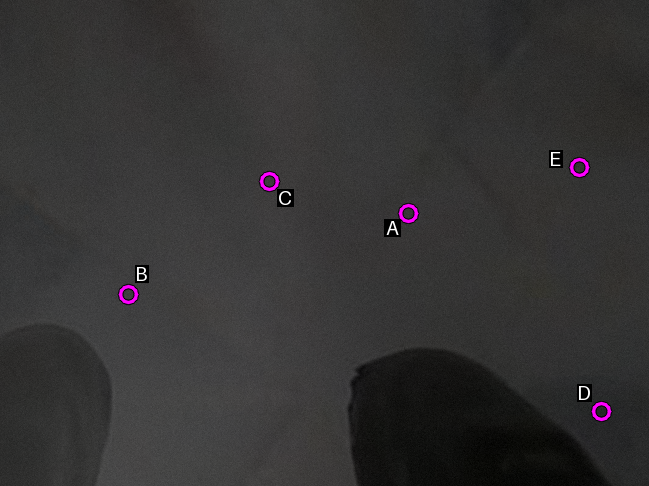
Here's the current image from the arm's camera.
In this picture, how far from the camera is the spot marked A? 70.7 centimetres
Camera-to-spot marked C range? 67.4 centimetres
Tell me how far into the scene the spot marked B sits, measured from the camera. 64.7 centimetres
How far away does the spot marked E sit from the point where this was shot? 74.6 centimetres
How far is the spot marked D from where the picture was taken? 76.7 centimetres
